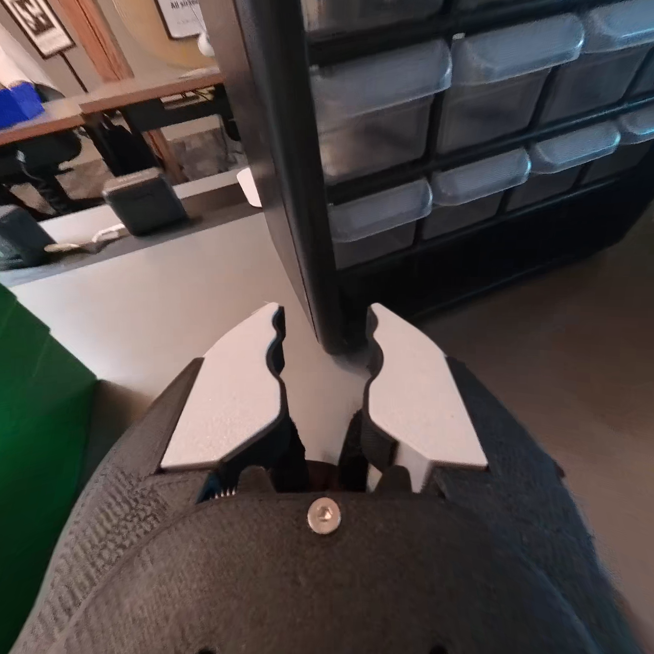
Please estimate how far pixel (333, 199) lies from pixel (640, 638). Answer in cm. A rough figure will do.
21
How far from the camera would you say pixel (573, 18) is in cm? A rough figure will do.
11
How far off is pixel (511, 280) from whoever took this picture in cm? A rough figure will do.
21
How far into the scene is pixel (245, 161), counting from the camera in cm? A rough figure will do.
252
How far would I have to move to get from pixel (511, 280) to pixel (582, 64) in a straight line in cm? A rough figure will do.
12
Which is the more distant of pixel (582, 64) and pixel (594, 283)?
pixel (594, 283)
